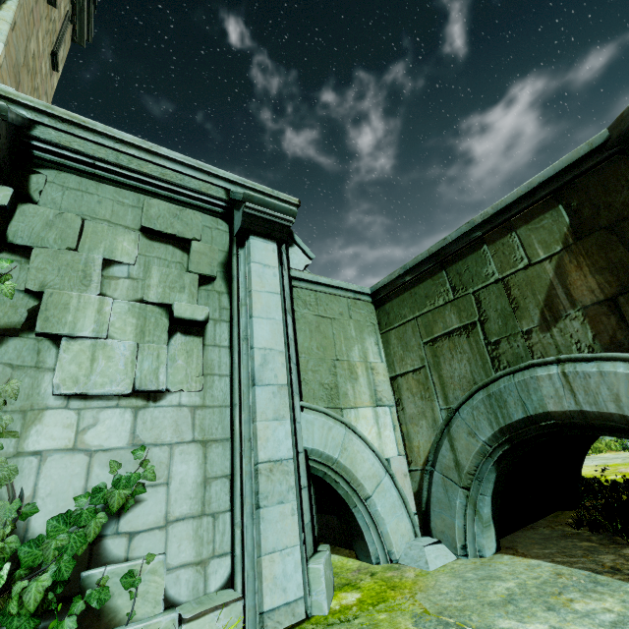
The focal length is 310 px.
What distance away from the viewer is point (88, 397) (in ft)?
11.0

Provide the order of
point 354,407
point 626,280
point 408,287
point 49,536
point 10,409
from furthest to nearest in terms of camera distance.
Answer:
point 408,287 → point 354,407 → point 626,280 → point 10,409 → point 49,536

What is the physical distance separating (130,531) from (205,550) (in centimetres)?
81

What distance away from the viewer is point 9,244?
3.46 m

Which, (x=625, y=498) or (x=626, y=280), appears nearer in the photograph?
(x=626, y=280)

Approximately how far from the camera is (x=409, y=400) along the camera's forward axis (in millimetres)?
5871

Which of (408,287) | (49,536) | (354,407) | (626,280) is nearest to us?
(49,536)

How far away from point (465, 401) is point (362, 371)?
1.86m

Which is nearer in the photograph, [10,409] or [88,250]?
[10,409]

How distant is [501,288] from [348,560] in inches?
194

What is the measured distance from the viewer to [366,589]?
398 cm

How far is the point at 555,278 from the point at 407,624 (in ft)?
14.2

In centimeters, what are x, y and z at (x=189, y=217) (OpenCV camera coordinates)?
(-190, -147, 477)

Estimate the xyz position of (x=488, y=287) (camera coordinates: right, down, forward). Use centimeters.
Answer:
(272, -42, 490)

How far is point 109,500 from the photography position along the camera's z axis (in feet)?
9.75

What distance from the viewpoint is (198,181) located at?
503 cm

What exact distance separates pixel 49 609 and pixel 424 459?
4989 mm

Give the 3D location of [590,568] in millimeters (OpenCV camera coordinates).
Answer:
(3338, 3077, 3809)

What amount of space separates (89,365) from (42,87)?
836 cm

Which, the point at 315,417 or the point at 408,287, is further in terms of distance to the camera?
the point at 408,287

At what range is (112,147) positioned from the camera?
14.4 ft

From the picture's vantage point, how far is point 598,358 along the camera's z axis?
142 inches

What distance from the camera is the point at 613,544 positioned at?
4.40 m
